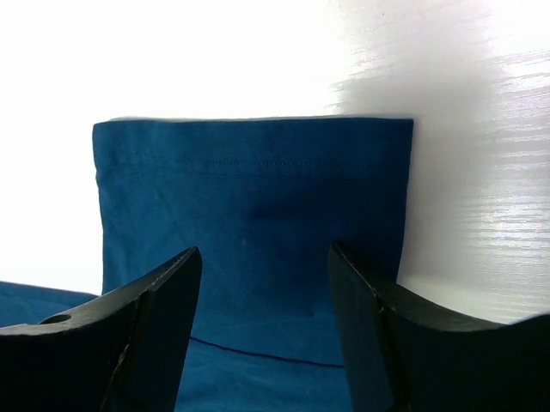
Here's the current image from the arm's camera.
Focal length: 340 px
1. From where this photo was taken, how far away is the surface at column 16, row 120? Use a full sentence.
The depth at the surface at column 16, row 120 is 21.7 cm.
2. Find the difference in distance from the camera, the surface at column 116, row 353 versus the surface at column 25, row 340. Use a full sentence.
The offset in depth of the surface at column 116, row 353 relative to the surface at column 25, row 340 is 2.5 cm.
3. So is the surface at column 11, row 289 further from the camera than 57 cm, would you say? Yes or no?
no
4. Is it the surface at column 110, row 25 or the surface at column 470, row 273 that's farther from the camera? Use a full sentence.
Given the surface at column 110, row 25 and the surface at column 470, row 273, the farther one from the lens is the surface at column 110, row 25.
